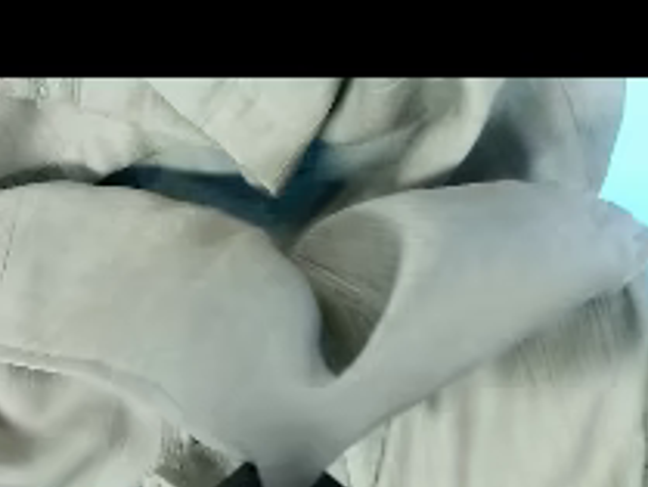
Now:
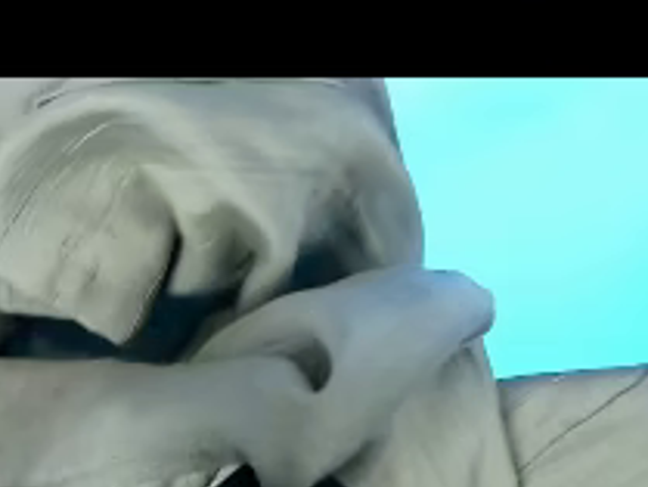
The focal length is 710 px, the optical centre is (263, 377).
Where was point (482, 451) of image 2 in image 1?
[613, 384]
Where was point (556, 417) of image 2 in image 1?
out of view
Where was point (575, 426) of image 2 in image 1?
out of view
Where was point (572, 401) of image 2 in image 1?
out of view
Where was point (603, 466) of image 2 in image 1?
out of view
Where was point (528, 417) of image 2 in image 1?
out of view
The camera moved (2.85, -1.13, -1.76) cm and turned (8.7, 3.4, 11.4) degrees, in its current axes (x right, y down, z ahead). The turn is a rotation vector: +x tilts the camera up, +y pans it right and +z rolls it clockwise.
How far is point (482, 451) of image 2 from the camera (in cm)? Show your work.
In image 1: (613, 384)
Lens distortion: small
Without the rotation = (613, 384) rotated by (-8.7, -3.4, -11.4) degrees = (569, 426)
Disparity in x = 569 - 482 = 87 px
Pixels from centre = 569 - 263 = 306 px
Depth = (focal length × move right - pixels from centre × move ahead) / disparity = (710 × 2.85 - 306 × (-1.76)) / 87 = (2023.5 - (-538.56)) / 87 = 2562.06 / 87 = 29.4 cm
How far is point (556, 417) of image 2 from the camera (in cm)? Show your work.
In image 1: out of view, so can't triangulate
Estimated depth ≈ 29.2 cm
